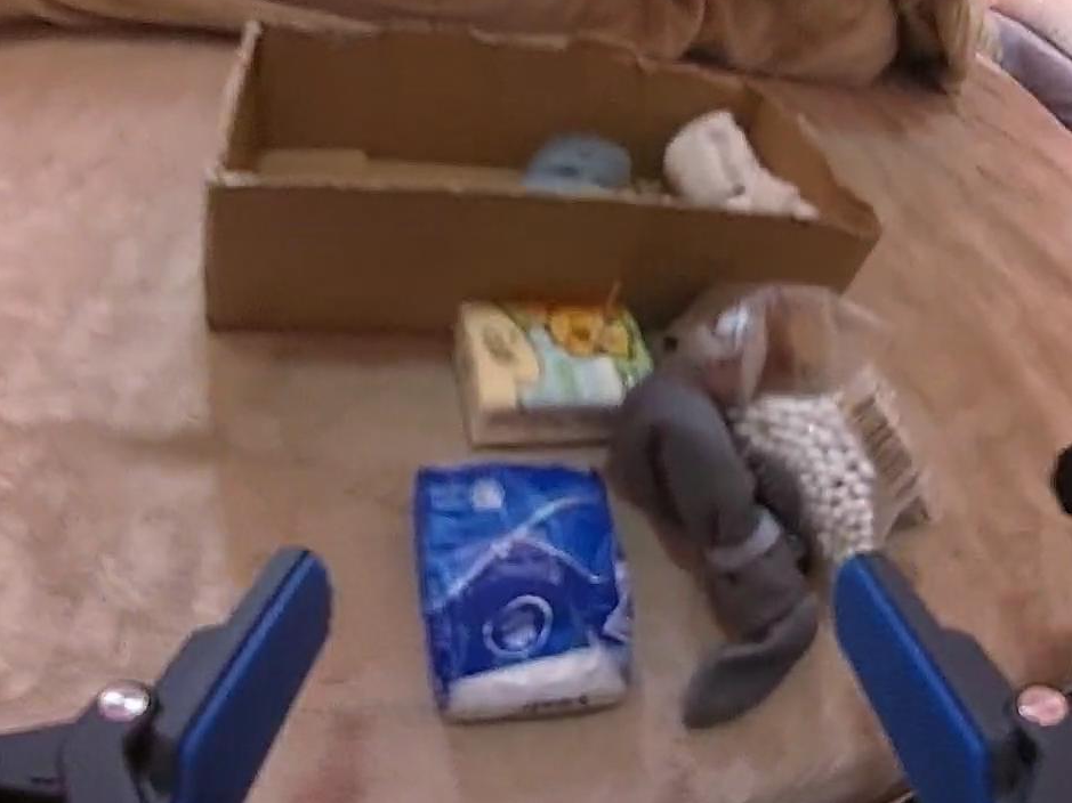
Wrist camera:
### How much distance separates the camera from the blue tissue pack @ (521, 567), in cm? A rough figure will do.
Roughly 19 centimeters.

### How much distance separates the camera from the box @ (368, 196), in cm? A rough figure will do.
Roughly 19 centimeters.

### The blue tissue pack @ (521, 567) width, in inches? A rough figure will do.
2 inches wide.

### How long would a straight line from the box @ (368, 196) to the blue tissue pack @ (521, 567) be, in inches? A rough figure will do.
Somewhere around 5 inches.

